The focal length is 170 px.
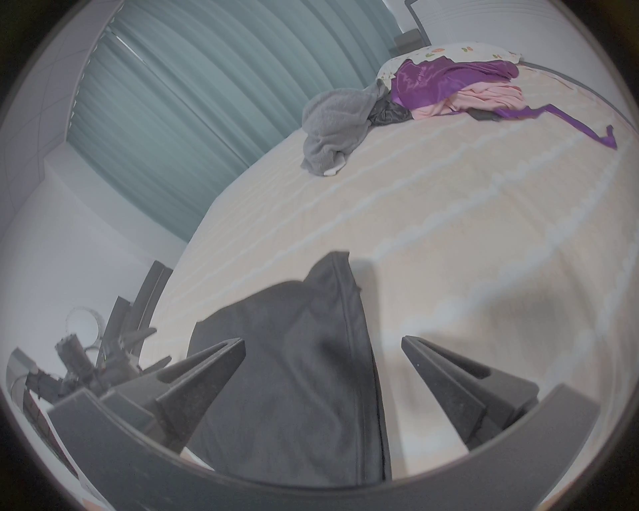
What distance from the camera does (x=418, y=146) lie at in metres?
0.211

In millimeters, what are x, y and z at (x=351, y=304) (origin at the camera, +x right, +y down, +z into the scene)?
(26, 39, 134)

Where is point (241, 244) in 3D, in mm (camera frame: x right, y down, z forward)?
(-172, -26, 366)

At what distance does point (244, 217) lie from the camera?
0.466 metres

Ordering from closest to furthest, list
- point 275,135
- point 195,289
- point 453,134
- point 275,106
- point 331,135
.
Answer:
point 453,134 → point 331,135 → point 195,289 → point 275,106 → point 275,135

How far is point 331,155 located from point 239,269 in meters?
0.270

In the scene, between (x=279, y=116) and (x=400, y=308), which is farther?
(x=279, y=116)

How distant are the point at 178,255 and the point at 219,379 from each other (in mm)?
2748

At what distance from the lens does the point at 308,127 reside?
0.985ft

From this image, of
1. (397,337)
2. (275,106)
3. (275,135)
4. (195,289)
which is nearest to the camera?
(397,337)

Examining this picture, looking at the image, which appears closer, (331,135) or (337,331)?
(337,331)

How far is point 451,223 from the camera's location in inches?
5.17

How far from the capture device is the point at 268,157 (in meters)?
0.891

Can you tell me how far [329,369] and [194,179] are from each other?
2074mm

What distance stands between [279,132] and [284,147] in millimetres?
688

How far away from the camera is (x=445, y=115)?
0.217 meters

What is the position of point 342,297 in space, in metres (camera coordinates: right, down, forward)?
(0.020, 0.035, 0.142)

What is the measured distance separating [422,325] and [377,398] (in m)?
0.060

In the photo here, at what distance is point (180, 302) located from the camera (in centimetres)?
44.9

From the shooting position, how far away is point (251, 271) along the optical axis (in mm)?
281

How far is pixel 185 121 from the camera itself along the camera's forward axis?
101.7 cm

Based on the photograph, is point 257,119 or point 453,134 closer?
point 453,134

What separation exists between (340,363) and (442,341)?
0.075m
